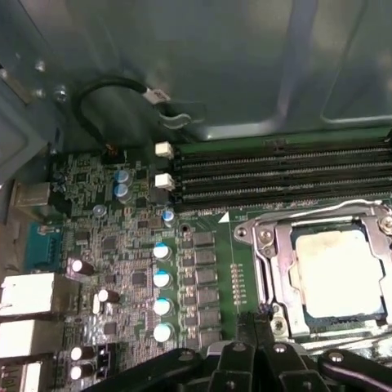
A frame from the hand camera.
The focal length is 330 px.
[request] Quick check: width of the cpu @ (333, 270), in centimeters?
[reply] It measures about 4.9 centimeters.
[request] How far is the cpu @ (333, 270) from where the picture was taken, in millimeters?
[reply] Its depth is about 170 millimeters.
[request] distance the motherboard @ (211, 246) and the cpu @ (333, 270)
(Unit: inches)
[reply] Estimated: 2.6 inches.
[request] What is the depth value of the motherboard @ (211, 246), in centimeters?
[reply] It's roughly 18.1 centimeters from the lens.
